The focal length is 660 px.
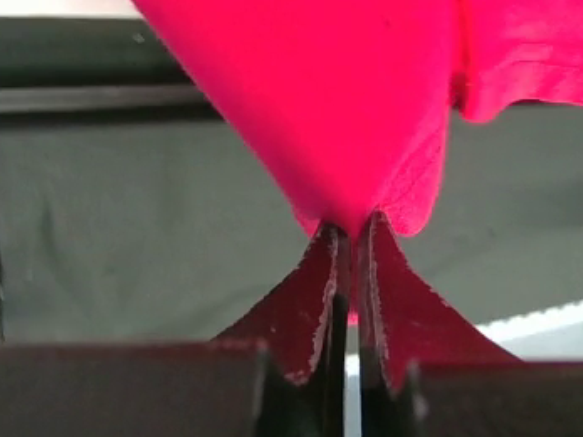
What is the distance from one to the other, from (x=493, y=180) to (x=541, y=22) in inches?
2.82

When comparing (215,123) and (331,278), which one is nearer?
(331,278)

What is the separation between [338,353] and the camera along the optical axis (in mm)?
78

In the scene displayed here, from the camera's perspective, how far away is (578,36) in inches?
7.74

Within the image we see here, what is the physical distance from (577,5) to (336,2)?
83mm

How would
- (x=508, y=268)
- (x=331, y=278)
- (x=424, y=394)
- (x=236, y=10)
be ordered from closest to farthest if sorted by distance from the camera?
(x=424, y=394)
(x=331, y=278)
(x=236, y=10)
(x=508, y=268)

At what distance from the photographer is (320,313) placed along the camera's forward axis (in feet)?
0.300

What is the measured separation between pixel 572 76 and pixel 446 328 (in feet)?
0.509

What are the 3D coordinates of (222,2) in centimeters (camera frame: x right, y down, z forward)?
(-1.7, -5.2, 15.7)

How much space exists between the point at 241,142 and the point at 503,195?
0.113m

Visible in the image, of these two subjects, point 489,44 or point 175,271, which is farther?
point 175,271

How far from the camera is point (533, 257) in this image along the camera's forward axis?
0.284 metres

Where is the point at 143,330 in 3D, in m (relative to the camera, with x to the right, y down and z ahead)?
(-0.049, 0.037, 0.230)

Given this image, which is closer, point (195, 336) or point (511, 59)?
point (511, 59)

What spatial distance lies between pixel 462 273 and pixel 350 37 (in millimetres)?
141

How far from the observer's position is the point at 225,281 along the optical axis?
0.755 ft

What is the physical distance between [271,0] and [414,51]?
4.0 centimetres

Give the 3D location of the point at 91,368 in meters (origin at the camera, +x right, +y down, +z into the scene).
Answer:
(-0.010, 0.008, 0.036)

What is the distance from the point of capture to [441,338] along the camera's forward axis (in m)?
0.081

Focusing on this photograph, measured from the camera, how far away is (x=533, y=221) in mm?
269

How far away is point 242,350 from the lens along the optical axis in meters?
0.037

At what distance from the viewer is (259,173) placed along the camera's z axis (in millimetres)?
210

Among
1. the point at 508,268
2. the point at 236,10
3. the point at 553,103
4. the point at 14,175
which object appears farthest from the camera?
the point at 508,268
